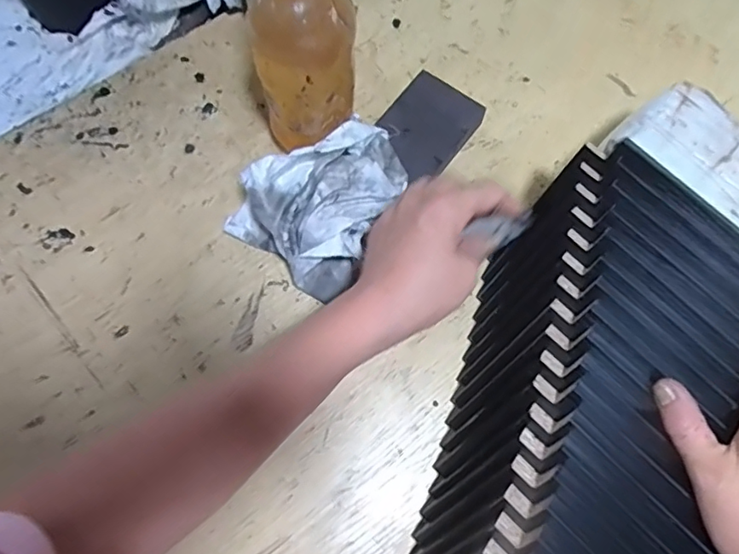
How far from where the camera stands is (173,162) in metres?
0.494

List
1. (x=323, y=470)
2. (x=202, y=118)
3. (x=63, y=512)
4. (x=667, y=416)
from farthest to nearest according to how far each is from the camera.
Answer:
1. (x=202, y=118)
2. (x=323, y=470)
3. (x=667, y=416)
4. (x=63, y=512)

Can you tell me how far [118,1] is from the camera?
53.0 centimetres

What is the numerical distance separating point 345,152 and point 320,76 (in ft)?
0.222

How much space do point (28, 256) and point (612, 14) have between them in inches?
22.85

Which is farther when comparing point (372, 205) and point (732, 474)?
point (372, 205)

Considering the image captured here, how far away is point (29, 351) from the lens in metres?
0.440

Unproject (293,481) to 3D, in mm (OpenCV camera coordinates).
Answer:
(-56, 153, 406)

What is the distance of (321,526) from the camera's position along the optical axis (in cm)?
39.7

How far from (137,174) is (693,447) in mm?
467

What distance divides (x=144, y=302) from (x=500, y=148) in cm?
33.5

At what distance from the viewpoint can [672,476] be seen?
11.90 inches

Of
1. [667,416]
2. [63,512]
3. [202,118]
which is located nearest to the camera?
[63,512]

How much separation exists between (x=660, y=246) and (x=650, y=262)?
1.3cm

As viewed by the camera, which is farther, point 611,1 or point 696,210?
point 611,1

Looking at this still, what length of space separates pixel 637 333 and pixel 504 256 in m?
0.125

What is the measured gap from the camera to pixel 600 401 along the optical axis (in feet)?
1.042

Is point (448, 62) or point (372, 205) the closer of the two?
point (372, 205)

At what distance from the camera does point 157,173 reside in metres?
0.491

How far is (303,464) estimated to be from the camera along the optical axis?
1.344 feet

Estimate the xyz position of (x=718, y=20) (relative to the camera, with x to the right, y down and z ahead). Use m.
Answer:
(0.350, -0.256, 0.541)

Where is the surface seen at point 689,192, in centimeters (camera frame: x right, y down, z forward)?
(21.7, -5.7, 36.4)

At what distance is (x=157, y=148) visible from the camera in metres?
0.498
